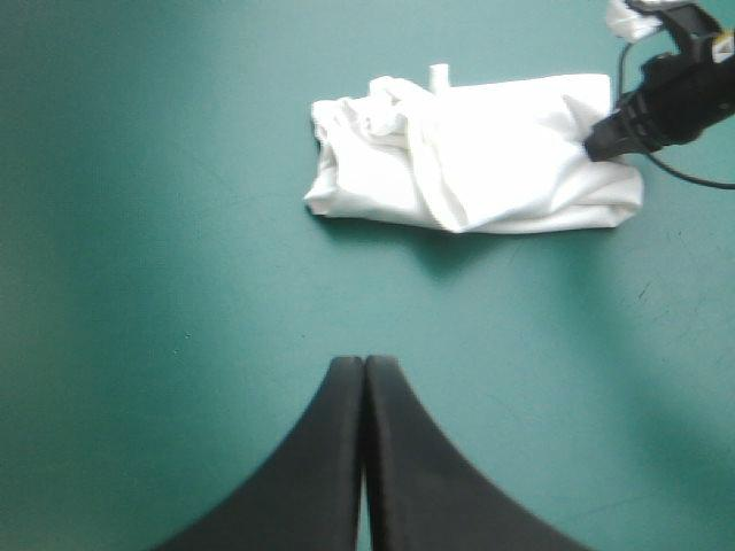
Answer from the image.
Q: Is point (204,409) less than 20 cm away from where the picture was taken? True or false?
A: false
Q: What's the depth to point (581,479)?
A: I'd estimate 0.415 m.
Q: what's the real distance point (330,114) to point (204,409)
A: Around 0.286 m, point to point.
